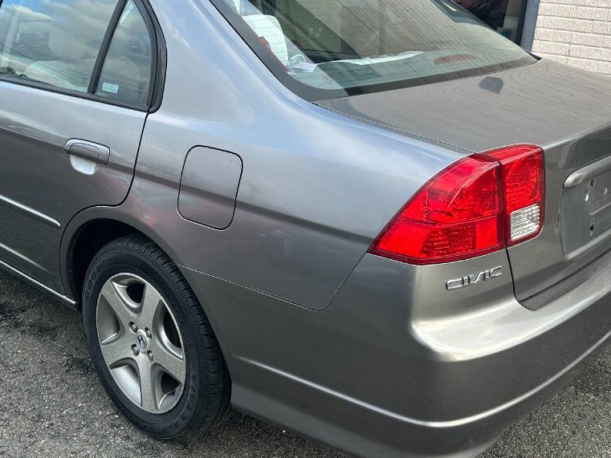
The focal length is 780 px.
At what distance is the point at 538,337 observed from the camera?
2.05m

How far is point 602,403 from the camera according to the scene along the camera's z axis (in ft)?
10.1

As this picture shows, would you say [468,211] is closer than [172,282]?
Yes

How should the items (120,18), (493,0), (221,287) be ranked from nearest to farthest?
(221,287), (120,18), (493,0)

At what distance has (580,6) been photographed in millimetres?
5404

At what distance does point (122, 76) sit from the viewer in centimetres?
253

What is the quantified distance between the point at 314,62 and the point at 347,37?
0.87ft

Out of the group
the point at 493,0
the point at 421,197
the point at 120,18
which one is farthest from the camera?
the point at 493,0

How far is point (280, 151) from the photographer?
6.78 ft

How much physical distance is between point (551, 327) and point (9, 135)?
1982mm

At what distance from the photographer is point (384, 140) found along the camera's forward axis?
1.96 metres

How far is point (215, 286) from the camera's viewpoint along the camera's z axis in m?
2.22

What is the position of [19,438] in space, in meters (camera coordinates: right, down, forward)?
(-0.98, 0.72, 2.64)

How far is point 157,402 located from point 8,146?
1103 millimetres

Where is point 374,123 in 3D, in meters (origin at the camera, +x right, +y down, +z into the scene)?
(0.18, -0.27, 2.02)

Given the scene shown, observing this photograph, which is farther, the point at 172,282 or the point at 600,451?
the point at 600,451

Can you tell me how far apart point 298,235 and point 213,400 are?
0.72 m

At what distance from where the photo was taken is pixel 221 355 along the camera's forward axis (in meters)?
2.36

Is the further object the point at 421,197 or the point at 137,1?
the point at 137,1

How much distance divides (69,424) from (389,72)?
1638 mm

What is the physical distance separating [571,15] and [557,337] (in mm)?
3940

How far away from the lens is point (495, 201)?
1.93 meters

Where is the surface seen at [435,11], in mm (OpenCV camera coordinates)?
(507, -851, 3056)
